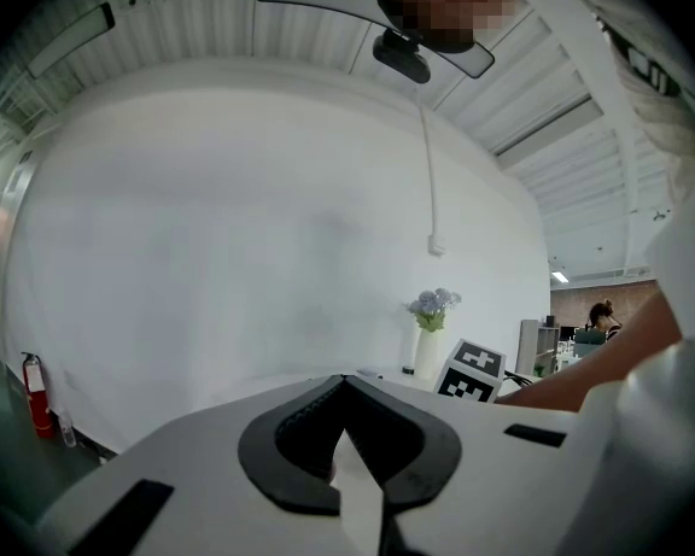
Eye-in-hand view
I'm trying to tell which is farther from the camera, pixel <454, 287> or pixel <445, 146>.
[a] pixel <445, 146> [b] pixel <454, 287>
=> a
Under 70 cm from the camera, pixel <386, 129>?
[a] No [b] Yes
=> a
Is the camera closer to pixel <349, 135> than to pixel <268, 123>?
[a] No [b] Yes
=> a
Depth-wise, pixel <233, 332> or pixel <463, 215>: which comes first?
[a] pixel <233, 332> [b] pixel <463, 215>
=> a
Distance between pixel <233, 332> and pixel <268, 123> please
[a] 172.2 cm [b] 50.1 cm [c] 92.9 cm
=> c
